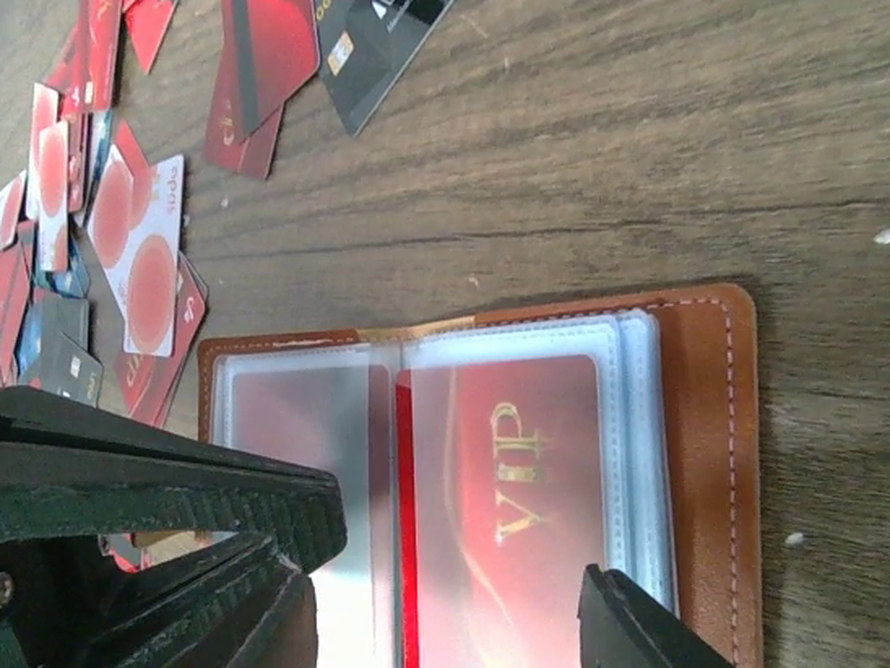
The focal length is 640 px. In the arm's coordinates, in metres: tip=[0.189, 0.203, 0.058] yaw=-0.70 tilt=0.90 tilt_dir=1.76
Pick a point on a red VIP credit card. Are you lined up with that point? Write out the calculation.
Red VIP credit card: pixel (510, 533)
Going straight down, the gripper lands at: (578, 570)
Offset right in the picture ~ -0.015 m
Offset up in the picture ~ 0.006 m
Picture right, in the arm's axes = (cos(yaw), sin(yaw)) = (cos(-0.70), sin(-0.70)) = (0.765, -0.644)
Picture up, in the arm's axes = (-sin(yaw), cos(yaw)) = (0.644, 0.765)
Move = offset right * picture right + offset up * picture up = -0.015 * (0.765, -0.644) + 0.006 * (0.644, 0.765) = (-0.008, 0.014) m
New position = tip + move = (0.189, 0.203) + (-0.008, 0.014) = (0.181, 0.217) m
Length of the move = sqrt((-0.008)**2 + 0.014**2) = 0.016 m
Lined up (within 0.02 m)? 0.016 < 0.02, so yes
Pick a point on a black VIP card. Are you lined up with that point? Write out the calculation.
Black VIP card: pixel (372, 30)
Going straight down, the gripper lands at: (578, 570)
Offset right in the picture ~ -0.069 m
Offset up in the picture ~ 0.142 m
Picture right, in the arm's axes = (cos(yaw), sin(yaw)) = (cos(-0.70), sin(-0.70)) = (0.765, -0.644)
Picture up, in the arm's axes = (-sin(yaw), cos(yaw)) = (0.644, 0.765)
Move = offset right * picture right + offset up * picture up = -0.069 * (0.765, -0.644) + 0.142 * (0.644, 0.765) = (0.039, 0.153) m
New position = tip + move = (0.189, 0.203) + (0.039, 0.153) = (0.228, 0.356) m
Length of the move = sqrt(0.039**2 + 0.153**2) = 0.158 m
Lined up (within 0.02 m)? 0.158 >= 0.02, so no
